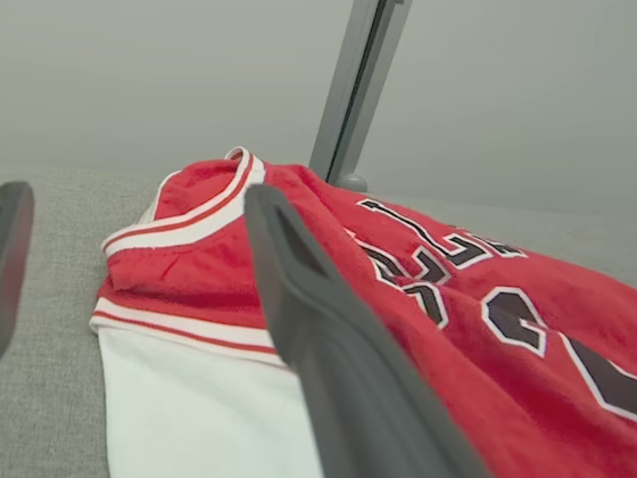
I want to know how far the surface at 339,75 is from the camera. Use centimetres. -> Close to 70.7 centimetres.
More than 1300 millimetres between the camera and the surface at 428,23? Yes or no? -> No.
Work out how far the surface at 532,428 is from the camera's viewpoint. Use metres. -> The surface at 532,428 sits about 0.250 metres away.
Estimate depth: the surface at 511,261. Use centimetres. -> It's about 33.1 centimetres away.
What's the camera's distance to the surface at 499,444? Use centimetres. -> It's 23.9 centimetres away.
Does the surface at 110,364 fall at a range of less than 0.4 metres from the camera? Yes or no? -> Yes.
